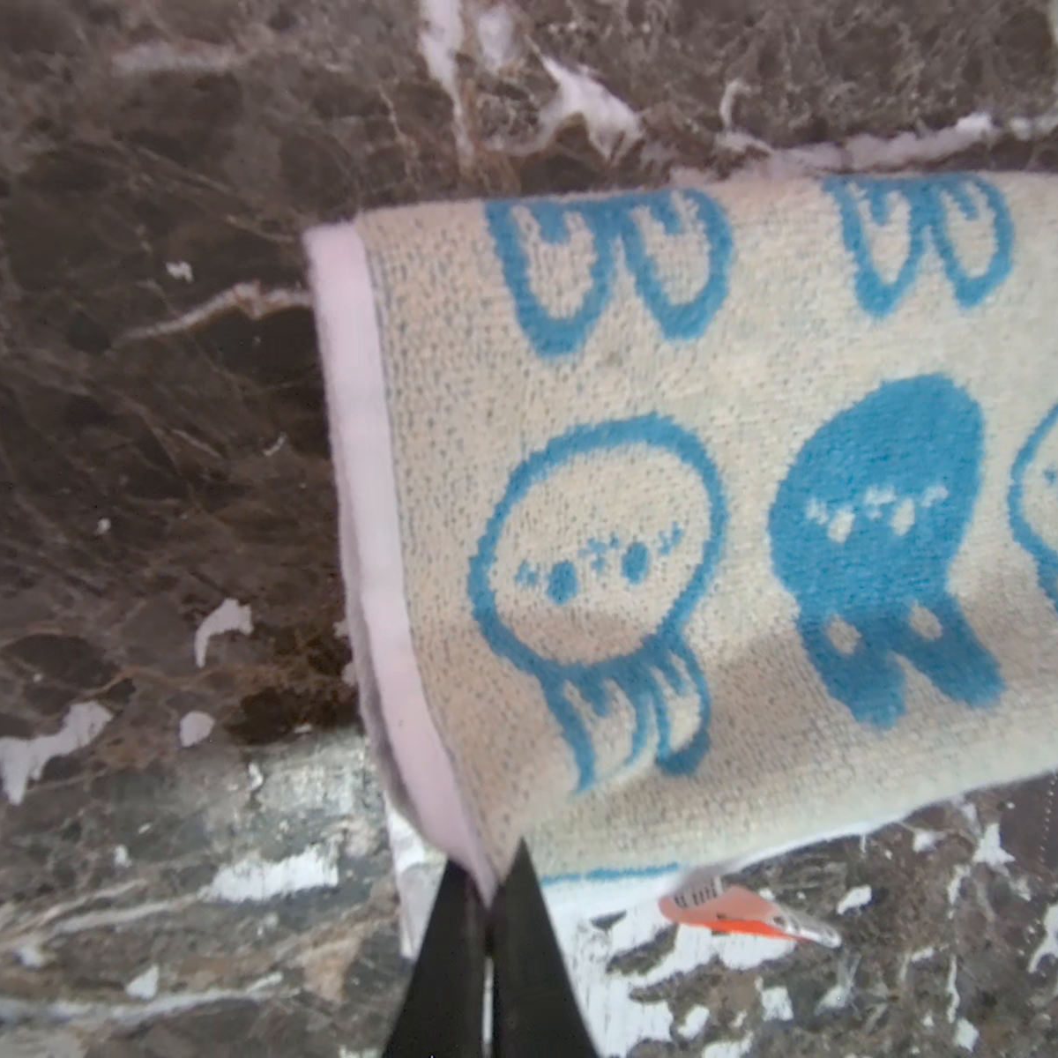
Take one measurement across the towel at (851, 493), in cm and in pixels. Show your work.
Physical span ~ 11.1 cm
Opposite edges: (826, 178), (878, 819)
Span in pixels = sqrt((878 - 826)**2 + (819 - 178)**2) = 643 px
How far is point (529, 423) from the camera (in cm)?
9.5
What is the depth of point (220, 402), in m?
0.099
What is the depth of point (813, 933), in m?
0.161
